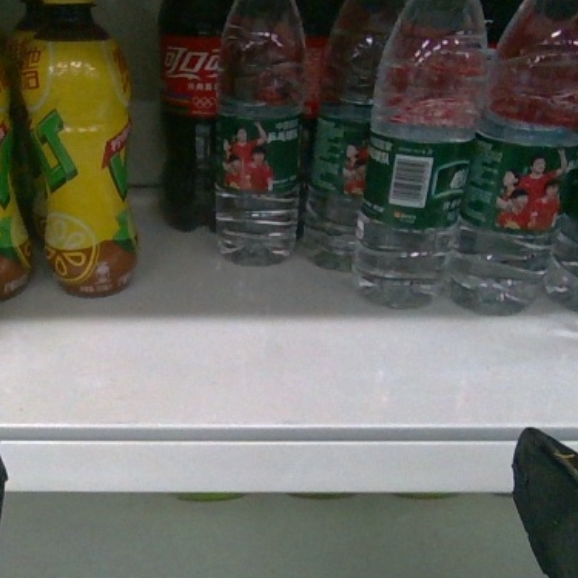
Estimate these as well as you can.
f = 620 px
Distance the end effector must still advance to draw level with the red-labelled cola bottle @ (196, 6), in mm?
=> 436
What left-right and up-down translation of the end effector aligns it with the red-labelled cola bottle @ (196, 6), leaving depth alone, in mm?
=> left 7 / up 43
